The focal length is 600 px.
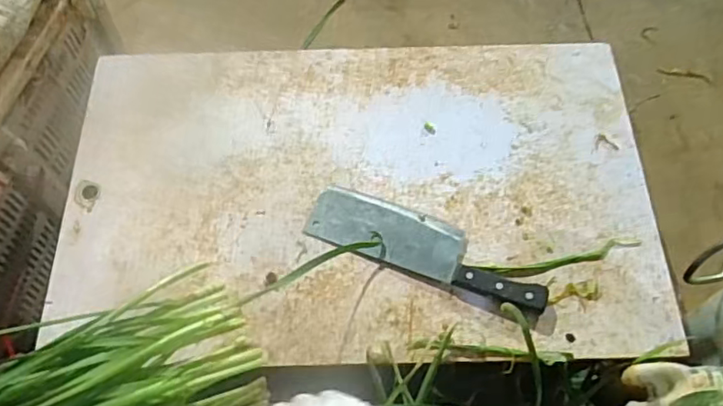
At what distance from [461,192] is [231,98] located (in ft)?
1.024

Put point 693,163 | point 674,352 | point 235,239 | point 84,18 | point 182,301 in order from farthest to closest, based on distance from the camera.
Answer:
1. point 693,163
2. point 84,18
3. point 235,239
4. point 674,352
5. point 182,301

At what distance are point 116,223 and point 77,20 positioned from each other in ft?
1.112

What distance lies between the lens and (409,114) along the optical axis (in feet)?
2.399

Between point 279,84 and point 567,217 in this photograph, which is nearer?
point 567,217

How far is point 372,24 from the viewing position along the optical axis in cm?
120.8

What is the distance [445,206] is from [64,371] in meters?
0.419

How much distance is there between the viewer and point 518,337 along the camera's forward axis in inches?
24.00

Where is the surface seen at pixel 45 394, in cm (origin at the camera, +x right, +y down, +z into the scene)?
(-21.0, 12.7, 39.6)

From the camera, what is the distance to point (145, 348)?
41.2 centimetres

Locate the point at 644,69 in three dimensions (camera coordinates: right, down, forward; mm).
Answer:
(517, -243, 1086)

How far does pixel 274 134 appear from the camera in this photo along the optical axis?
2.391ft

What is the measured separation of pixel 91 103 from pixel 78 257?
21.5 centimetres

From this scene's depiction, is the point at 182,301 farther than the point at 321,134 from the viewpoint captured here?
No

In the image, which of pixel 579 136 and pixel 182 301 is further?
pixel 579 136

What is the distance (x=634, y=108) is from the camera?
1068mm

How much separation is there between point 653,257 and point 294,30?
0.845m

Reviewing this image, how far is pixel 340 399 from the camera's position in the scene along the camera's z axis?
42.3cm

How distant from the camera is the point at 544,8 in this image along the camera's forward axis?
118.8cm

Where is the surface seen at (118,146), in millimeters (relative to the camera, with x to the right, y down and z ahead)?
(-297, -69, 731)

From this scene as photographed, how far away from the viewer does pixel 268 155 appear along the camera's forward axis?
715 mm

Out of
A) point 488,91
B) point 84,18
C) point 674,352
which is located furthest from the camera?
point 84,18

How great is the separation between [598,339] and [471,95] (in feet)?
1.049
